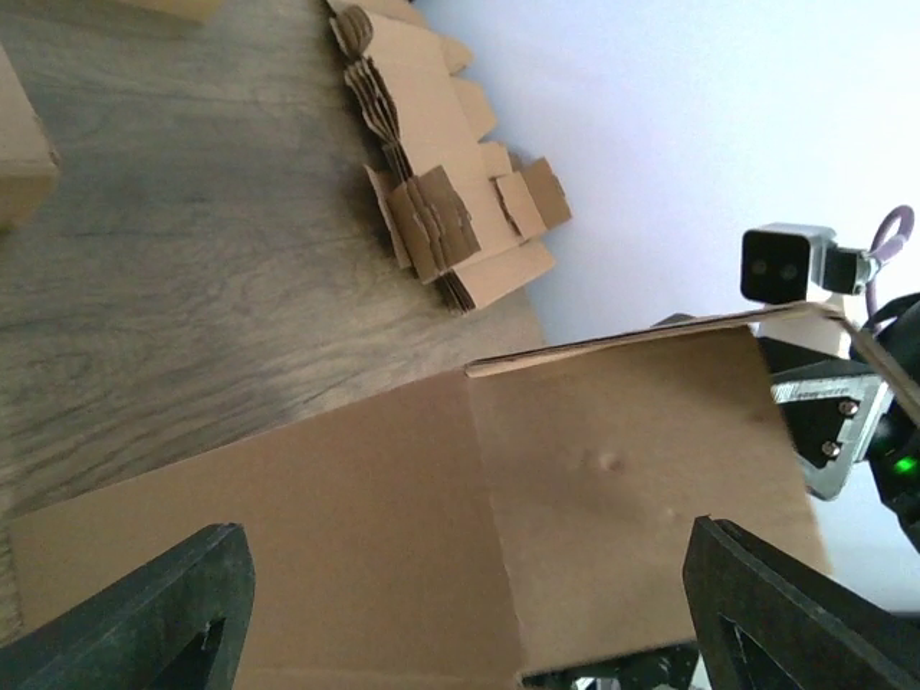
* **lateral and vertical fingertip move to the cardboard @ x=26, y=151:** left by 19.2 centimeters; up by 4.8 centimeters
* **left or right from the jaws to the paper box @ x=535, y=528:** right
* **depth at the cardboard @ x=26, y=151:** 24.3 centimeters
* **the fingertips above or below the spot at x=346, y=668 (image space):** above
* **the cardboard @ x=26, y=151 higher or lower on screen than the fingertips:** higher
